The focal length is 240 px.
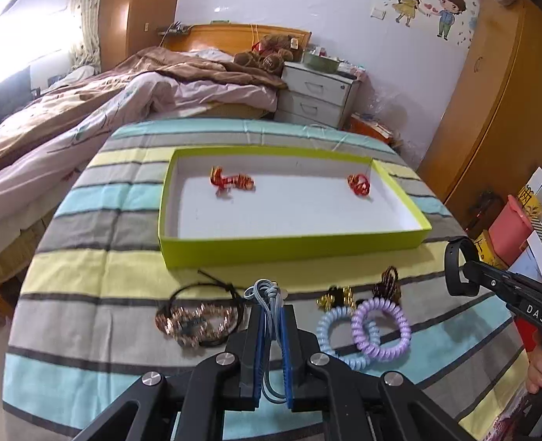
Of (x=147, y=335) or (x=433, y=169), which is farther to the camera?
(x=433, y=169)

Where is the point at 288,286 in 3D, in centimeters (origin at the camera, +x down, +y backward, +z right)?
(5.3, -18.7, 1.4)

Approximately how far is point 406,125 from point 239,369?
1.815m

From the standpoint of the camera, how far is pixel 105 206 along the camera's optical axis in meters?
0.211

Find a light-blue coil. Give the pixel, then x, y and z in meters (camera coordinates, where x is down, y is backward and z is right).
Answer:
[335, 336], at (0.086, -0.159, 0.049)

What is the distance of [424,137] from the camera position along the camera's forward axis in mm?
1396

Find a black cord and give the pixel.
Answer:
(195, 320)

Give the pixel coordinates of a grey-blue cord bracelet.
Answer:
(267, 295)

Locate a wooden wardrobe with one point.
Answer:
[511,114]

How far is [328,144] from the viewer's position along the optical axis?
42.0 centimetres

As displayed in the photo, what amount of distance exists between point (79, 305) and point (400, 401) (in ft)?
0.672

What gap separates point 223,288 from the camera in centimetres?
17.5

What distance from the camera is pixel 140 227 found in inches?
7.95

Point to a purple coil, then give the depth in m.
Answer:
[382, 332], 0.165 m

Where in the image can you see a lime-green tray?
[288, 246]

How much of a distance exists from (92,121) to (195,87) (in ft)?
1.694

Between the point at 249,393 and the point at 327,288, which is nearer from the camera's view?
the point at 249,393

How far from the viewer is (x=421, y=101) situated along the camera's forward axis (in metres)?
1.265

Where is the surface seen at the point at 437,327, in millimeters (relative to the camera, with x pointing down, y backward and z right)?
(98, -173, 162)

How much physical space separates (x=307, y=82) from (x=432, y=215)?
1138 millimetres

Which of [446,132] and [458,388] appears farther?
[446,132]

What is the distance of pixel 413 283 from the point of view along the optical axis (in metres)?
0.211

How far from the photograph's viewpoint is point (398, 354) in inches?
5.41
